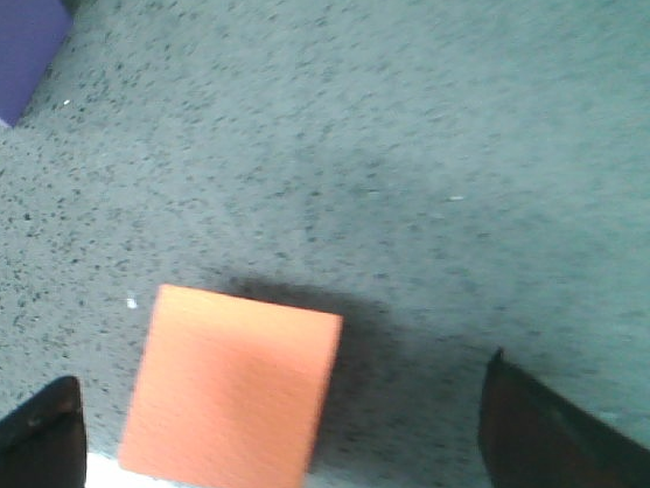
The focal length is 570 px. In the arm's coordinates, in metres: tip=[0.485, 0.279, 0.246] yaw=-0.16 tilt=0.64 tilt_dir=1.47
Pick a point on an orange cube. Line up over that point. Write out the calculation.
Orange cube: at (233, 377)
Where the gripper would land: (295, 415)
Gap right in the picture ≈ -0.019 m
Gap up in the picture ≈ 0.012 m
Picture right, in the arm's axes = (cos(yaw), sin(yaw)) = (cos(-0.16), sin(-0.16)) = (0.987, -0.159)
Picture up, in the arm's axes = (-sin(yaw), cos(yaw)) = (0.159, 0.987)
Move = gap right · picture right + gap up · picture up = -0.019 · (0.987, -0.159) + 0.012 · (0.159, 0.987) = (-0.017, 0.015) m
New position = tip + move = (0.485, 0.279) + (-0.017, 0.015) = (0.468, 0.294) m
Length of the move = √((-0.017)² + 0.015²) = 0.023 m
Lined up already (within 0.02 m)? 0.023 ≥ 0.02, so no
